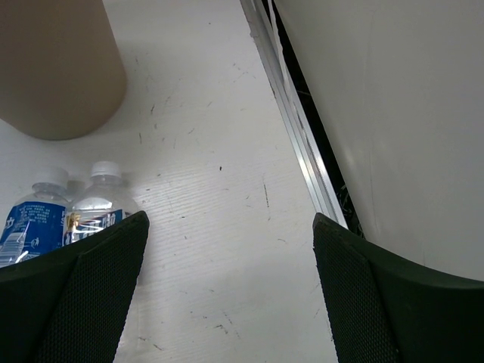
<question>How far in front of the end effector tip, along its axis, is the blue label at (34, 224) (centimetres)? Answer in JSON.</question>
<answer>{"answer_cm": 6.2}</answer>
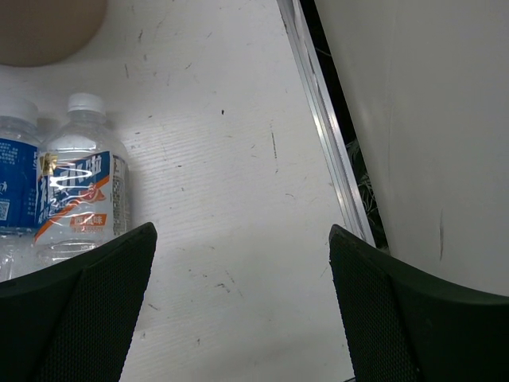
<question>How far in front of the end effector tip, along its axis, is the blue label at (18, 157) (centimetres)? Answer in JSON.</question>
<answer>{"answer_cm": 9.5}</answer>
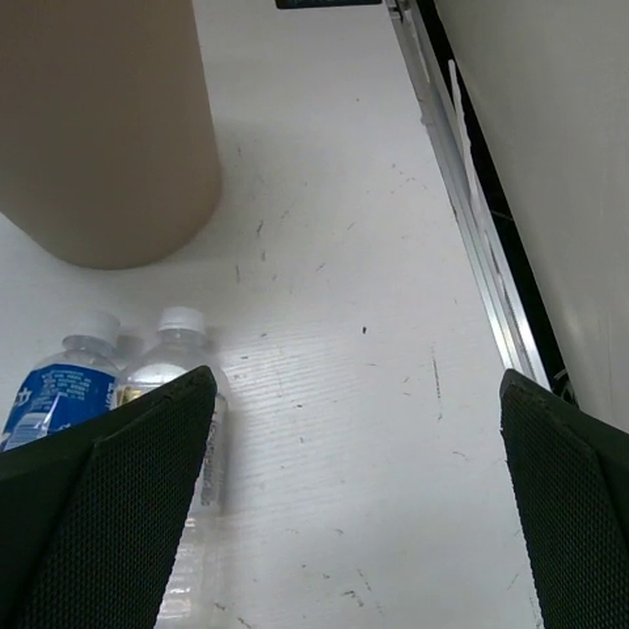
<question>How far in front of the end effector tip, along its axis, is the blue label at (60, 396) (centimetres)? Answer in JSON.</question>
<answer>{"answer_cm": 7.0}</answer>
